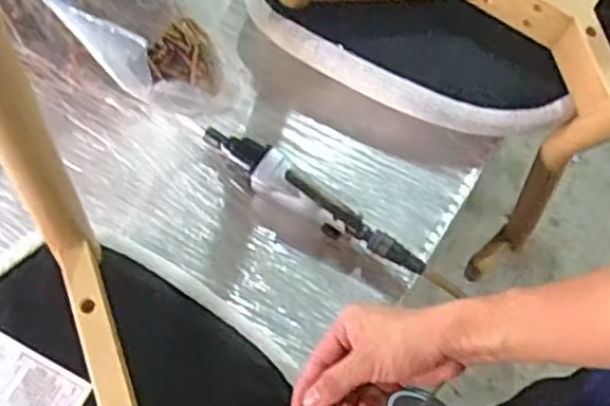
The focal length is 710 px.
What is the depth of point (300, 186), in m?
0.74
